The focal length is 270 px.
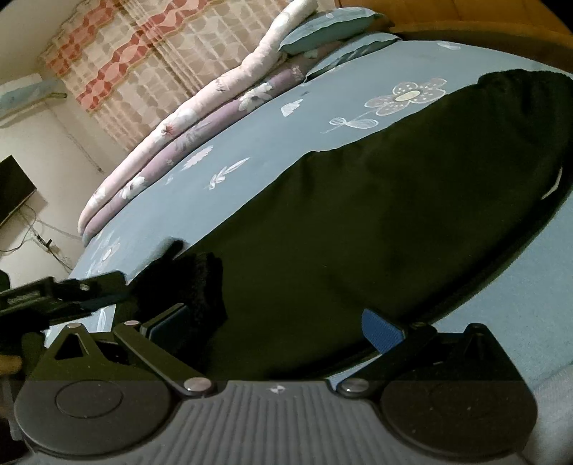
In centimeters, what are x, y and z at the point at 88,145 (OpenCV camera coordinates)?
(-210.0, -111.8, 225.6)

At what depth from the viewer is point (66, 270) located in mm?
1661

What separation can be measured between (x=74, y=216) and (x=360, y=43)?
2.50 meters

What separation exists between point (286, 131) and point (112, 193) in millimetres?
1197

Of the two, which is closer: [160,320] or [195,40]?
[160,320]

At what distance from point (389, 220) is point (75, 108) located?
3352 millimetres

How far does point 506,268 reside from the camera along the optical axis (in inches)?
5.06

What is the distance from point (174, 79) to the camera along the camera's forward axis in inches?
80.02

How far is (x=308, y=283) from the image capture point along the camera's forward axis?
221 millimetres

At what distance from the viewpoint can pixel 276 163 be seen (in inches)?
17.46

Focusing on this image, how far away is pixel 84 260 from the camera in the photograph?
104.8cm

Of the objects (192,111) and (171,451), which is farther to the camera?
(192,111)

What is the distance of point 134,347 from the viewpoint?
73 millimetres

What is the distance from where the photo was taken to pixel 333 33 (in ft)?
2.55

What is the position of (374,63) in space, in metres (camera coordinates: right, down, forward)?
(0.282, -0.539, 0.618)

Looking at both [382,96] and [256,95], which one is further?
[256,95]

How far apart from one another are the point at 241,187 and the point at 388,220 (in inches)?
11.75

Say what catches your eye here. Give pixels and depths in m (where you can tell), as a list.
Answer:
- blue pillow (330, 28): 0.751 m
- dark screen (13, 186)
- curtain (143, 53): 1.809 m
